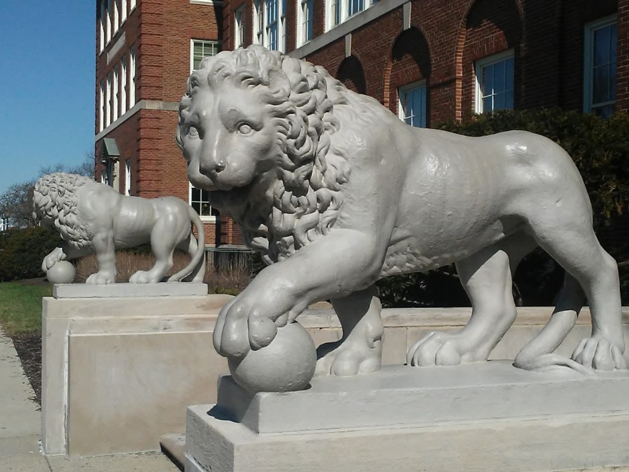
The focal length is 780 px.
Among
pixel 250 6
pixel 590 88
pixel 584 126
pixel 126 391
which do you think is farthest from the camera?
pixel 250 6

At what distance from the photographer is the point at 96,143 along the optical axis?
38.2m

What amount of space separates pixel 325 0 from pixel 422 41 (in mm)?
4998

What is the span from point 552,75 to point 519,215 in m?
9.82

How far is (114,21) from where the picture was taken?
111ft

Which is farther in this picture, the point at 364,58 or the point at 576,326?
the point at 364,58

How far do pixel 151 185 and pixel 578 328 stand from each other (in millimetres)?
22452

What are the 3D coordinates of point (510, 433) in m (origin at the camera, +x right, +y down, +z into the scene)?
(0.78, 0.79, 3.14)

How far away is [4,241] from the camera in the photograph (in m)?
32.9

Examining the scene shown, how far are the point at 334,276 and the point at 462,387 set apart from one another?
70 centimetres

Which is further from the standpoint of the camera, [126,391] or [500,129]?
[500,129]

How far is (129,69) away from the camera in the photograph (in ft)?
100

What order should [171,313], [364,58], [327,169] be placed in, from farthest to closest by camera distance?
[364,58], [171,313], [327,169]

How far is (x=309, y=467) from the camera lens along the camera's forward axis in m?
2.81

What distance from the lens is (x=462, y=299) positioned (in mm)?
10505

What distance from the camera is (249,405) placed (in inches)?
115

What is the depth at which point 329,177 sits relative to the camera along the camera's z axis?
3.03 metres

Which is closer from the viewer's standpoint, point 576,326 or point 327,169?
point 327,169

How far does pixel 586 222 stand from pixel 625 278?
20.9 ft

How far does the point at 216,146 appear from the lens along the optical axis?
281 cm

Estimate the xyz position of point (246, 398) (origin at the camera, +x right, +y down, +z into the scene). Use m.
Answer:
(-0.26, 0.62, 2.97)

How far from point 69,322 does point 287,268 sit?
331cm

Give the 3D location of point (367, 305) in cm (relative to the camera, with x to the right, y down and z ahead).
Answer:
(23, 31, 341)
